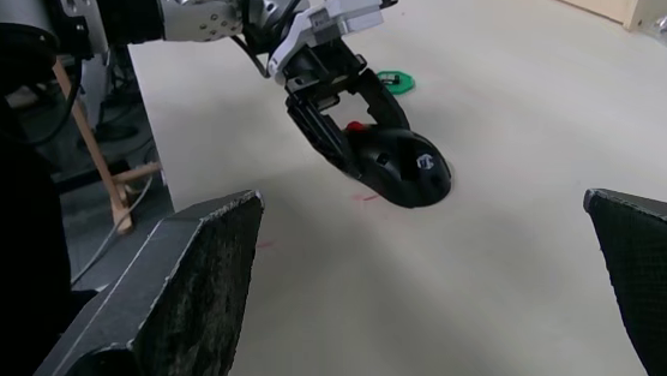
Prompt: depth from camera for the small green disc
A: 483mm
B: 958mm
C: 681mm
Response: A

Prompt: depth from camera for the mouse
A: 886mm
B: 551mm
C: 343mm
D: 1423mm
Response: C

Prompt: Any idea how wide the mouse is?
A: 33mm
B: 69mm
Response: B

Prompt: How far from the mouse at (404, 167) is the small green disc at (398, 83)?
A: 320mm
B: 44mm
C: 85mm
D: 165mm
Response: D

